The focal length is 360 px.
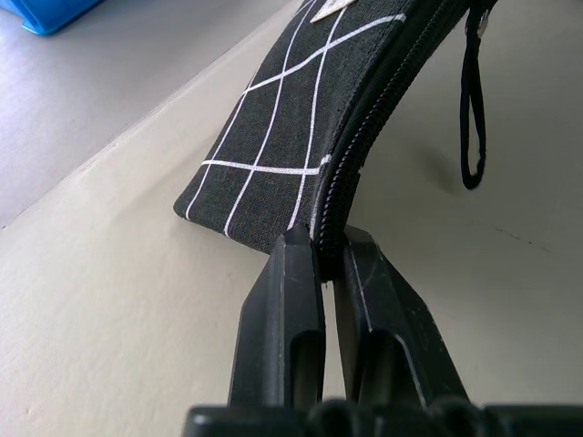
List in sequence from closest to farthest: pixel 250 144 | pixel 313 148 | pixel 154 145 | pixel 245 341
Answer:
pixel 245 341 → pixel 313 148 → pixel 250 144 → pixel 154 145

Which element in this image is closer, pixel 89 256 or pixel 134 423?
pixel 134 423

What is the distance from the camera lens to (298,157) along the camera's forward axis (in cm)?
13.2

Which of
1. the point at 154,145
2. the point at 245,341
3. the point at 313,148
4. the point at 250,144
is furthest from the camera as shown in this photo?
the point at 154,145

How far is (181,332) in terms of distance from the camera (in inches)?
5.91

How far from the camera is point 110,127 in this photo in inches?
9.13

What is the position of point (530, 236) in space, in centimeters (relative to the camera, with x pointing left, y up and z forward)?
(-10.0, -0.7, 14.8)

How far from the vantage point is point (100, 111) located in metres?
0.244

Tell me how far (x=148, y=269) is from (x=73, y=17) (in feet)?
0.923

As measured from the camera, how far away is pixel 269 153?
14.9cm

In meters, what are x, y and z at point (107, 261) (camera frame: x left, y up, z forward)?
(0.090, -0.021, 0.176)

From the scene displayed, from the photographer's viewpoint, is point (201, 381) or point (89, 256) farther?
point (89, 256)

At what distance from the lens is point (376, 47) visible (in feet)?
0.279

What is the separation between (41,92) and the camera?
0.885ft

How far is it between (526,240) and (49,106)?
0.308 m

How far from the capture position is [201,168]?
0.189 m

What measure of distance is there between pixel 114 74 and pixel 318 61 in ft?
0.652

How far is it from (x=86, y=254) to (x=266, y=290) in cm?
14.8

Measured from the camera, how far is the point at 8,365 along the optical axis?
6.16 inches

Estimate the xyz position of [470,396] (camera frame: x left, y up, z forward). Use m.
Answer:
(-0.061, -0.060, 0.120)

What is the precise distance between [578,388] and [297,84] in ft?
0.487

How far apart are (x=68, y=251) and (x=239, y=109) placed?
115mm

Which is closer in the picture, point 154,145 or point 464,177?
point 464,177
